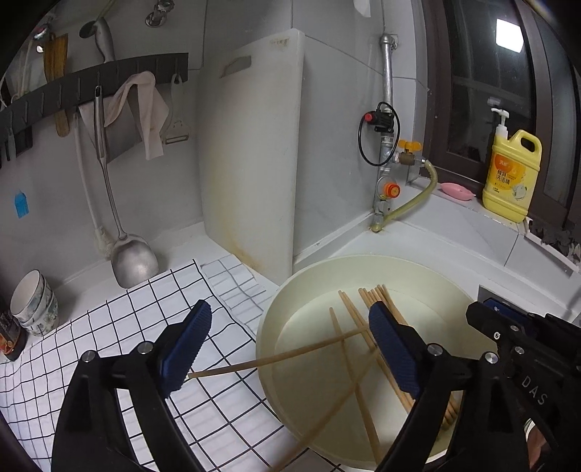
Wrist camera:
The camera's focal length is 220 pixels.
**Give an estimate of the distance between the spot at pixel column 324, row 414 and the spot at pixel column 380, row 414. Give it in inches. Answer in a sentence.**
As the crow flies, the spot at pixel column 324, row 414 to the spot at pixel column 380, row 414 is 2.5 in.

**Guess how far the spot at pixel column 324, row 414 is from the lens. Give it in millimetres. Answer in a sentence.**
The spot at pixel column 324, row 414 is at a depth of 183 mm.

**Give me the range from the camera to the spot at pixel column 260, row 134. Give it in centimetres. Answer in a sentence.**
The z-distance from the camera to the spot at pixel column 260, row 134 is 28.7 cm.

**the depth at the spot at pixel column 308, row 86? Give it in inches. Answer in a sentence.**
From the lens, the spot at pixel column 308, row 86 is about 10.2 in away.

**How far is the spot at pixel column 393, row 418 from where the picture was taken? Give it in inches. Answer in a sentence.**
Along the camera's viewing axis, the spot at pixel column 393, row 418 is 6.6 in out.

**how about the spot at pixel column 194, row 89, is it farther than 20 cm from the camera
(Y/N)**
Y

